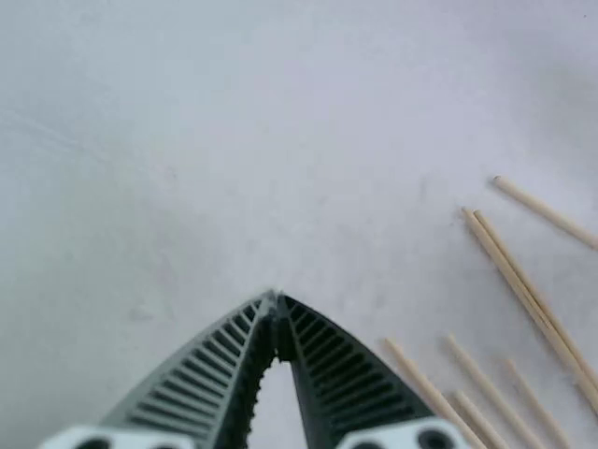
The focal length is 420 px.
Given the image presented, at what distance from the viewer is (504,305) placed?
0.648ft

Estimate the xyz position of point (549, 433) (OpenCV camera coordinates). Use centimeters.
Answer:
(11.3, 9.2, 18.3)

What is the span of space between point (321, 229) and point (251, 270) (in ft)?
0.13

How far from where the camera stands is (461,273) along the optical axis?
7.92 inches

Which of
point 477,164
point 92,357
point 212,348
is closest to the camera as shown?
point 212,348

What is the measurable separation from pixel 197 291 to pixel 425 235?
11.1 centimetres

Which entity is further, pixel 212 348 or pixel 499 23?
pixel 499 23

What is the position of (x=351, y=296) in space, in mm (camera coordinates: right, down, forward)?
(29, 36, 196)

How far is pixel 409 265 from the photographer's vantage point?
0.661ft

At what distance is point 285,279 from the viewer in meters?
0.20

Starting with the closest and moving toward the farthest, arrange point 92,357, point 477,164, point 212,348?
point 212,348 < point 92,357 < point 477,164

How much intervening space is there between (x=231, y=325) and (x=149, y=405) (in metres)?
0.03

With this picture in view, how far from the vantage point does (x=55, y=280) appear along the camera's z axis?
19.4cm

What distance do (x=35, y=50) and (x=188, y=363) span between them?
0.684 ft

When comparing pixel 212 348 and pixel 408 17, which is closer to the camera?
pixel 212 348

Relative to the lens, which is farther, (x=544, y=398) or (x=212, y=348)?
(x=544, y=398)

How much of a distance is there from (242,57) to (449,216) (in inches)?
5.39

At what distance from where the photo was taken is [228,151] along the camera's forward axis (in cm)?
21.5

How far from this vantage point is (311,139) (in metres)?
0.22

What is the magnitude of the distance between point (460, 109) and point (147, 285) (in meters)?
0.18

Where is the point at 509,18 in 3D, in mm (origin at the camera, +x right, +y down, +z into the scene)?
(126, -115, 244)

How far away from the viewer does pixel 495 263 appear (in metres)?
0.20

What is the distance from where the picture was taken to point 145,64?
0.745ft
